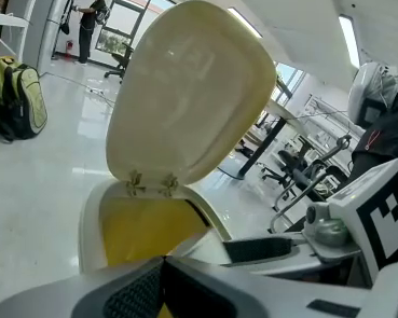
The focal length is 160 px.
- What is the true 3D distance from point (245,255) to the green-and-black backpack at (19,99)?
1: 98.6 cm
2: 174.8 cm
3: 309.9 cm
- 1
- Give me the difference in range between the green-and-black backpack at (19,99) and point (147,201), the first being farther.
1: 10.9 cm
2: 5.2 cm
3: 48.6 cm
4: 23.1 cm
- 4
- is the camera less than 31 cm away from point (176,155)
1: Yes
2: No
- 1
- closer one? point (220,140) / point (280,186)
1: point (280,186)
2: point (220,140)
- 2
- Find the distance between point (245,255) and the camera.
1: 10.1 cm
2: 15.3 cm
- 2
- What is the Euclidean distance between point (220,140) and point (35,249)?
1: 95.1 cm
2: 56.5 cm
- 2
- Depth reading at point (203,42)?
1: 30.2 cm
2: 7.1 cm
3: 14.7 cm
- 3
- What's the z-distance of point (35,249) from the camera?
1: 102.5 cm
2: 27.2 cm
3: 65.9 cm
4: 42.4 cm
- 2
